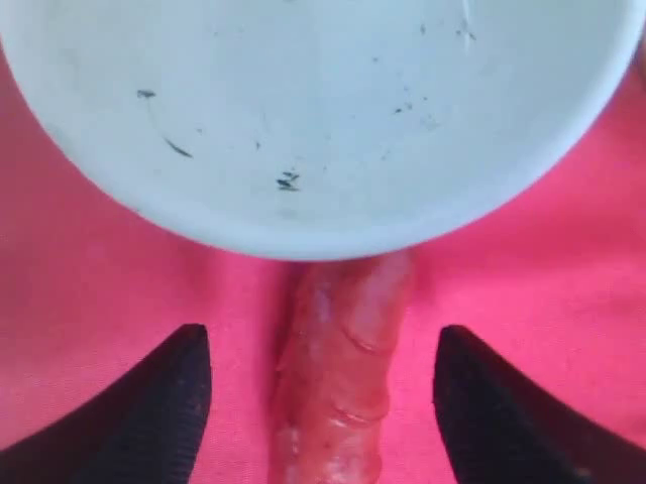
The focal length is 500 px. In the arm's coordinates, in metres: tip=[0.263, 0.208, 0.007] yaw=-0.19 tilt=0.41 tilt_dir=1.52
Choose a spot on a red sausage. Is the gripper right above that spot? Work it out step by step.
Red sausage: at (330, 402)
Where the gripper would land: (327, 361)
Error right in the image ≈ 0.001 m
Error up in the image ≈ -0.008 m
Image right, in the arm's axes = (cos(yaw), sin(yaw)) = (cos(-0.19), sin(-0.19)) = (0.982, -0.189)
Image up, in the arm's axes = (-sin(yaw), cos(yaw)) = (0.189, 0.982)
Move = error right · image right + error up · image up = 0.001 · (0.982, -0.189) + (-0.008) · (0.189, 0.982) = (-0.001, -0.008) m
Target = tip + move = (0.263, 0.208) + (-0.001, -0.008) = (0.262, 0.200) m
Length of the move = √((-0.001)² + (-0.008)²) = 0.008 m
Lined up (within 0.02 m)? 0.008 < 0.02, so yes
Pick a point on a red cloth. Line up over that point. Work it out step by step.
Red cloth: at (543, 277)
Where the gripper would land: (327, 361)
Error right in the image ≈ 0.059 m
Error up in the image ≈ 0.020 m
Image right, in the arm's axes = (cos(yaw), sin(yaw)) = (cos(-0.19), sin(-0.19)) = (0.982, -0.189)
Image up, in the arm's axes = (-sin(yaw), cos(yaw)) = (0.189, 0.982)
Move = error right · image right + error up · image up = 0.059 · (0.982, -0.189) + 0.020 · (0.189, 0.982) = (0.062, 0.008) m
Target = tip + move = (0.263, 0.208) + (0.062, 0.008) = (0.325, 0.216) m
Length of the move = √(0.062² + 0.008²) = 0.063 m
Lined up before the move (within 0.02 m)? 0.063 ≥ 0.02, so no
